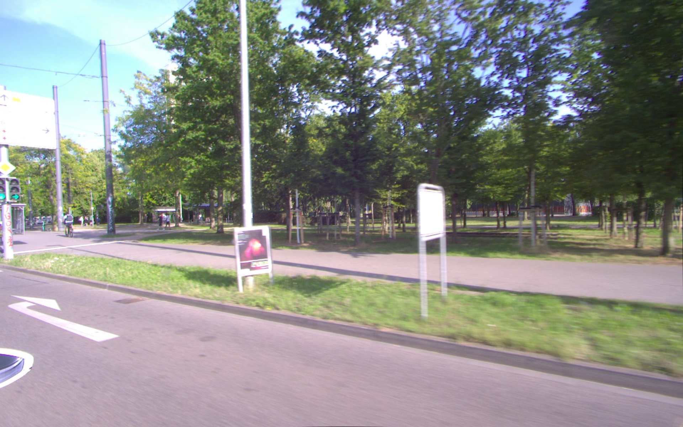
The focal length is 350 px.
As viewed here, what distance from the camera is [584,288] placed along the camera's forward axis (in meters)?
5.93

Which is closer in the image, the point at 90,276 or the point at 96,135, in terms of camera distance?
the point at 90,276

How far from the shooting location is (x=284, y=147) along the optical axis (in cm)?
1722

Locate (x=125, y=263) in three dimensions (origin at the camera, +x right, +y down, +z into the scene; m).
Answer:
(-6.46, 1.24, 10.42)

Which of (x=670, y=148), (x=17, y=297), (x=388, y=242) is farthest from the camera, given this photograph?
(x=388, y=242)

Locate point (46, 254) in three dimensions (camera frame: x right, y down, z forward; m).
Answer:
(-11.35, 1.29, 13.41)

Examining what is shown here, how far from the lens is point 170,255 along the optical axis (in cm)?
1217

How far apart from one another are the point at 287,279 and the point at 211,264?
3469 mm

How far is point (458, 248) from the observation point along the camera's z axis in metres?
12.1

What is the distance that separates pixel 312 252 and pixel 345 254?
138cm

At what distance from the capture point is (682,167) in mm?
7936

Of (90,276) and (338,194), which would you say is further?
(338,194)

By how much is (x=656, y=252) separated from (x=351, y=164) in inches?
385

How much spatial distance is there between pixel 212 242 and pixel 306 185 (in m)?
5.43

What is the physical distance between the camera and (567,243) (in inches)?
505

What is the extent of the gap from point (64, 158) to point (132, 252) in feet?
115

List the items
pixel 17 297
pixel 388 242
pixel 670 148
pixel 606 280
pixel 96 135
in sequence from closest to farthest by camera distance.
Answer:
pixel 606 280
pixel 17 297
pixel 670 148
pixel 388 242
pixel 96 135

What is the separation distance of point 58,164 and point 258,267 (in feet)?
151

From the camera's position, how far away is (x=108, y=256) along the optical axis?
38.5ft

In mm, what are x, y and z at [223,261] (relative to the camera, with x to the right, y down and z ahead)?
(-3491, 1175, 10318)

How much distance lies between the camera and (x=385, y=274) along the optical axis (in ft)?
24.9

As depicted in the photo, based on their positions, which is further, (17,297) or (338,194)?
(338,194)

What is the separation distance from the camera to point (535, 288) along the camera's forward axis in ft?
19.7
